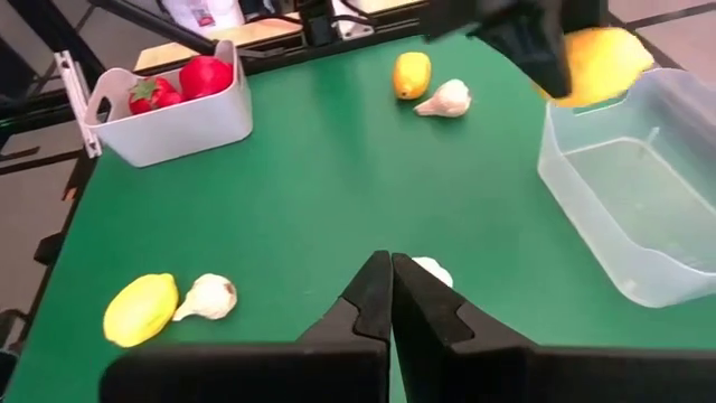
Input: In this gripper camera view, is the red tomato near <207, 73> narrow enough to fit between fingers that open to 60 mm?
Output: yes
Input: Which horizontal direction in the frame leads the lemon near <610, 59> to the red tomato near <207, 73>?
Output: left
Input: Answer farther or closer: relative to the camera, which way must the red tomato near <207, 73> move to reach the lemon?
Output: closer
